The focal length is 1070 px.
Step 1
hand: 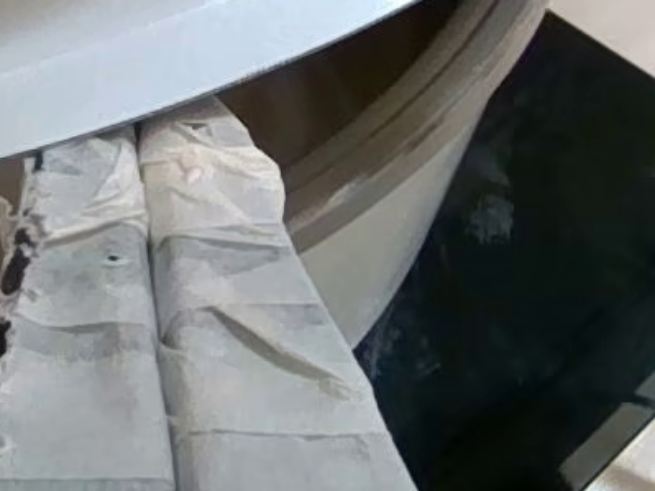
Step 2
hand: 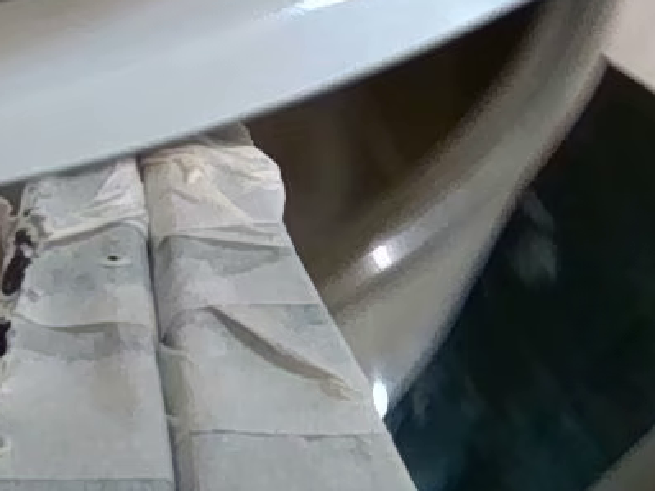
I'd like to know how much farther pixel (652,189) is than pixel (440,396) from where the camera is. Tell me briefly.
Taking pixel (440,396) as the reference, pixel (652,189) is farther away by 5.4 centimetres.

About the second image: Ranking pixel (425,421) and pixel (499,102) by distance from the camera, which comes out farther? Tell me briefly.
Comparing how far pixel (425,421) and pixel (499,102) are from the camera, the farther is pixel (425,421).

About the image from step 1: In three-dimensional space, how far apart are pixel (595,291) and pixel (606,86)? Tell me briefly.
Going straight from pixel (595,291) to pixel (606,86) covers 7.9 centimetres.

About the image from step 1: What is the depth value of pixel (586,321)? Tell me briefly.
The camera sees pixel (586,321) at a depth of 31.6 centimetres.

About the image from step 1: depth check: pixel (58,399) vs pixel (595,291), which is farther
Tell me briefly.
Comparing how far pixel (58,399) and pixel (595,291) are from the camera, the farther is pixel (595,291).

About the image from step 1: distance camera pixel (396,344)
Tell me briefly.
Seen from the camera, pixel (396,344) lies at a depth of 30.1 centimetres.

